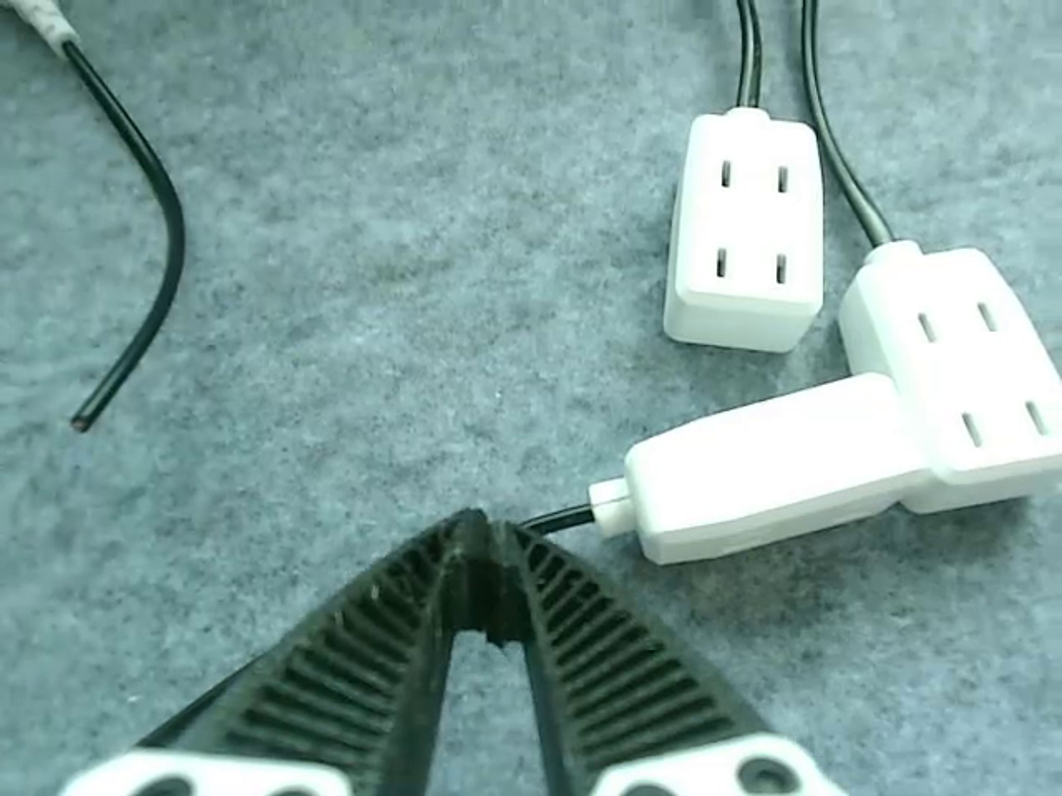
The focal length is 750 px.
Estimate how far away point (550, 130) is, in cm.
19.0
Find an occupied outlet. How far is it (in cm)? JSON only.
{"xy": [971, 373], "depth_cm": 13.7}
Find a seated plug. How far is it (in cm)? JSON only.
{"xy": [772, 465], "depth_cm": 12.9}
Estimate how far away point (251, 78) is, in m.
0.20
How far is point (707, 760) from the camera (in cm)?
7.5
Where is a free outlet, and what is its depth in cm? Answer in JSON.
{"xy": [744, 224], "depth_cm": 15.4}
